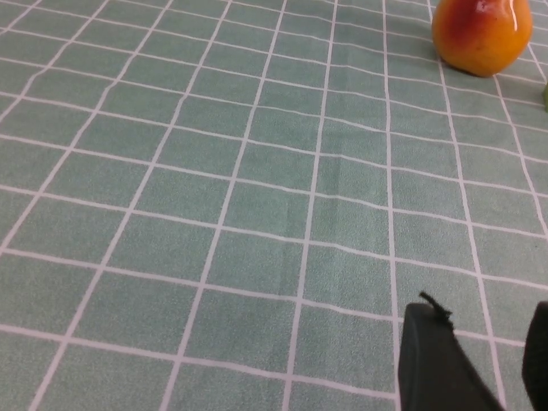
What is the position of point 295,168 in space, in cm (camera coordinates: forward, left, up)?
(31.7, -1.3, 2.3)

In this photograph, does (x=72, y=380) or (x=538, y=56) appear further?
(x=538, y=56)

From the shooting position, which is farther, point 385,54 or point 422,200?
point 385,54

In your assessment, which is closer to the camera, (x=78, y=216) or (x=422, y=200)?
(x=78, y=216)

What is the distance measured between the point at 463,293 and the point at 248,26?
0.295 m

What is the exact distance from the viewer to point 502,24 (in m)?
0.396

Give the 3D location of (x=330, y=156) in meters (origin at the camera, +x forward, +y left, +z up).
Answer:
(0.331, -0.036, 0.031)

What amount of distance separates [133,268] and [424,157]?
0.205 m

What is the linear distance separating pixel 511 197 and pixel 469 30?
0.154m

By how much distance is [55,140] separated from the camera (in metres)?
0.303

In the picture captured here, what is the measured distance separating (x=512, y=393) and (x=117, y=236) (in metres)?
0.198

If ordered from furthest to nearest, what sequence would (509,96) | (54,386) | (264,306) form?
(509,96) → (264,306) → (54,386)

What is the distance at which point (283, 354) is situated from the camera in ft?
0.735

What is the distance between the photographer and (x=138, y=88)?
355 mm

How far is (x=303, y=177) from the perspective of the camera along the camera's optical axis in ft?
1.025

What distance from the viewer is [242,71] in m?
0.391

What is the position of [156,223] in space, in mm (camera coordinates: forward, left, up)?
(268, 61, -9)

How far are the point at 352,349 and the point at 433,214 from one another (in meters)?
0.113

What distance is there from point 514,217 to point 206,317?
0.201 meters

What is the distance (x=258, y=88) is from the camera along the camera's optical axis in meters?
0.377

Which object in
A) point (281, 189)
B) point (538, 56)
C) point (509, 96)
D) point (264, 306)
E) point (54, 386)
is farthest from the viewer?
point (538, 56)

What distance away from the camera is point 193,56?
1.300ft

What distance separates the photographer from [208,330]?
227 millimetres
